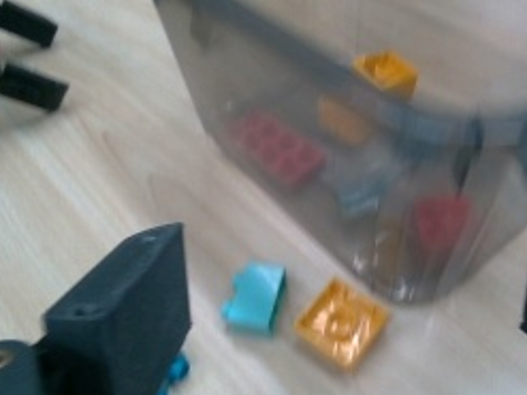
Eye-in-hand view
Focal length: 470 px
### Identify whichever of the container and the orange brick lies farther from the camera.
The orange brick

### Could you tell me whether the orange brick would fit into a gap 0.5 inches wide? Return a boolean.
False

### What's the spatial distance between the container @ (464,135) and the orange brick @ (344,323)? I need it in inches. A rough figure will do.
5 inches

